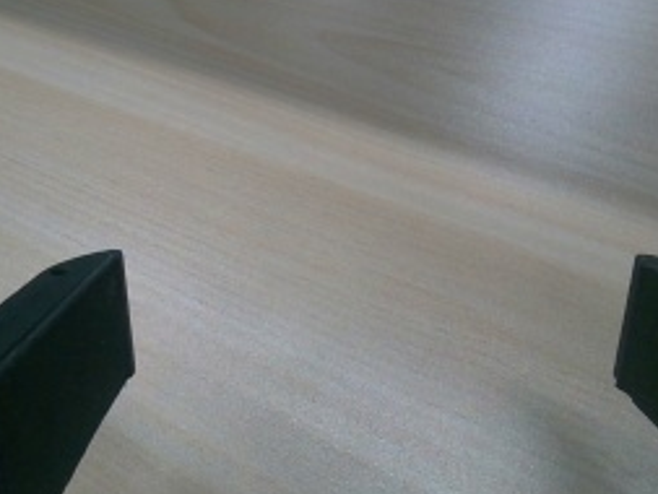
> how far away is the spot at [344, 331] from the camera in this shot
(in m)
about 0.137 metres
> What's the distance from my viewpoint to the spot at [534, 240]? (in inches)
about 6.0 inches
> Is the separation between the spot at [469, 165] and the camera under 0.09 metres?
nope
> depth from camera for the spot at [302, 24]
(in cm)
about 22.4 centimetres
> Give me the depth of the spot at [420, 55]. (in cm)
about 20.7 centimetres
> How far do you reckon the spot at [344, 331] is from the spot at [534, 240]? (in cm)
about 5.7 centimetres
